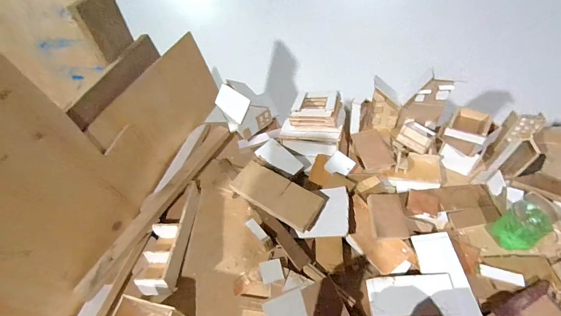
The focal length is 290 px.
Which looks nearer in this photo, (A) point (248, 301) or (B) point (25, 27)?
(A) point (248, 301)

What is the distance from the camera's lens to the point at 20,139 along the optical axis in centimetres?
39.8

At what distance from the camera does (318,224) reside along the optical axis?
1.681 ft

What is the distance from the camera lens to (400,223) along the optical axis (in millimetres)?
477

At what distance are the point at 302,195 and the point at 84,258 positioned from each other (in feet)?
1.26

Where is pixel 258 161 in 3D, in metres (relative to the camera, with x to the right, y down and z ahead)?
(-0.049, 0.007, 0.656)

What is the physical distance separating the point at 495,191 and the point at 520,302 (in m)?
0.20

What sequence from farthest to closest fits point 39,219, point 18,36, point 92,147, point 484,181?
1. point 18,36
2. point 484,181
3. point 92,147
4. point 39,219

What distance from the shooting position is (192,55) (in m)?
0.71

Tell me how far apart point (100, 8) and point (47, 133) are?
263 mm

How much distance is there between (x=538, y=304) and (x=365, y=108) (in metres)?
0.42

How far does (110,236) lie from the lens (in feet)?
1.70

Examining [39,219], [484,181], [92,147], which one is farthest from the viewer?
[484,181]

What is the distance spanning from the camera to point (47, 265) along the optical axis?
0.44 m

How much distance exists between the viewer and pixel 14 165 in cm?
39.3

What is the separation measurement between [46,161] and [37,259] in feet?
0.48

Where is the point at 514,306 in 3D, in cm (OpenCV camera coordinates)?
(32.7, 20.8, 40.1)

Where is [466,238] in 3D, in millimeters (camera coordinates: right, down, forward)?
(319, 138, 490)

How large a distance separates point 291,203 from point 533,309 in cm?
37.6

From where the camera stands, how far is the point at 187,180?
57.5 cm

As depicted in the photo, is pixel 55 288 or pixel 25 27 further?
pixel 25 27

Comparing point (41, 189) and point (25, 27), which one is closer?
point (41, 189)

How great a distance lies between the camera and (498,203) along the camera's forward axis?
524 millimetres
